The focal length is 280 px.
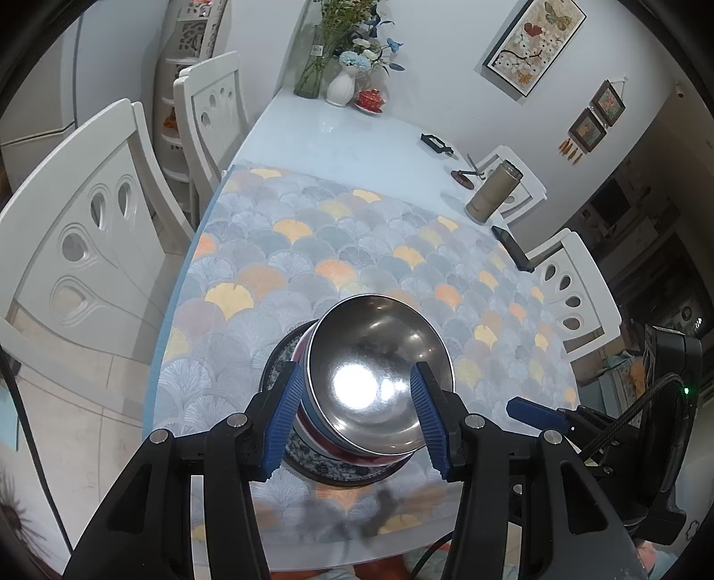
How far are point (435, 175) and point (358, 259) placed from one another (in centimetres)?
50.5

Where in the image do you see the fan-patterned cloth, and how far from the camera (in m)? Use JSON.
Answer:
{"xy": [313, 250], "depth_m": 0.371}

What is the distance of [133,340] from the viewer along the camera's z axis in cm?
30.1

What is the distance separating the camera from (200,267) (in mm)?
288

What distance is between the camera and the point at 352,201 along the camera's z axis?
1.532ft

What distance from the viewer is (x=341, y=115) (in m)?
0.754

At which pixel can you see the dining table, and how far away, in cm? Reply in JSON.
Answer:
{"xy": [313, 130], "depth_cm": 61.4}

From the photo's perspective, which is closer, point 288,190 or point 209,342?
point 209,342

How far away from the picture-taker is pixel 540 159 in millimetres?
1064

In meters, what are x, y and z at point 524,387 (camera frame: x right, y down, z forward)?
(0.292, 0.154, 0.387)

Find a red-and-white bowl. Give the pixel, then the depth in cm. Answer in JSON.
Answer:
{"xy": [308, 425], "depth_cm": 16.5}

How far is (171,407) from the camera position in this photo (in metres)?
0.200

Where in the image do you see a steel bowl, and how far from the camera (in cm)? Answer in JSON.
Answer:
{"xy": [379, 370], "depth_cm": 19.6}

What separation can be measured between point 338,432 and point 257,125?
68.1 cm

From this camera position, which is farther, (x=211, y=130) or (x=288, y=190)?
(x=211, y=130)

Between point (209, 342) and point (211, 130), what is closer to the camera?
point (209, 342)

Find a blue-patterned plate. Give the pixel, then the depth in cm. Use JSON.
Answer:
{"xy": [326, 466], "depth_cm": 21.2}

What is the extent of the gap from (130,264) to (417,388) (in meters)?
0.406

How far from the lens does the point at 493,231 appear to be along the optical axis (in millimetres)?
668

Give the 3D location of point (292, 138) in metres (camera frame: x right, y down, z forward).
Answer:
(-0.142, -0.373, 0.552)

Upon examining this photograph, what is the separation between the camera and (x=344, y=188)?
0.481 m

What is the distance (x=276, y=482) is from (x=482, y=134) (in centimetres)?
137.7
